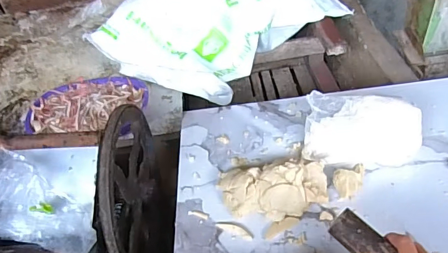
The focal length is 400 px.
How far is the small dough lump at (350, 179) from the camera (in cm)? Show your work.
Edge pixels: (361, 163), (340, 197)
Physical size: about 5.7 cm
Size in the image = sqrt((361 - 340)^2 + (197 - 163)^2) = 40 px
Distance from the camera = focal length * physical size / size in the image = 400 * 5.7 / 40 = 57.0 cm
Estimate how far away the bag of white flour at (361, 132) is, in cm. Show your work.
Edge pixels: (304, 126), (421, 135)
Physical size: about 17.4 cm
Size in the image = sqrt((421 - 304)^2 + (135 - 126)^2) = 117 px
Distance from the camera = focal length * physical size / size in the image = 400 * 17.4 / 117 = 59.5 cm
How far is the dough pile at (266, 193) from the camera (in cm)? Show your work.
Edge pixels: (222, 200), (327, 183)
Physical size: about 14.7 cm
Size in the image = sqrt((327 - 222)^2 + (200 - 183)^2) = 106 px
Distance from the camera = focal length * physical size / size in the image = 400 * 14.7 / 106 = 55.5 cm
